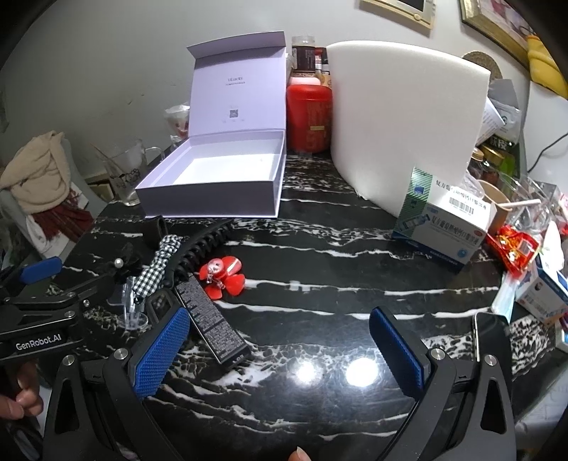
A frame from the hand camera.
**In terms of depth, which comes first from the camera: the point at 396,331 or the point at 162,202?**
the point at 396,331

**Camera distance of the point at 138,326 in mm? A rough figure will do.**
187mm

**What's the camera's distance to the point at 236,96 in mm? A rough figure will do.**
398mm

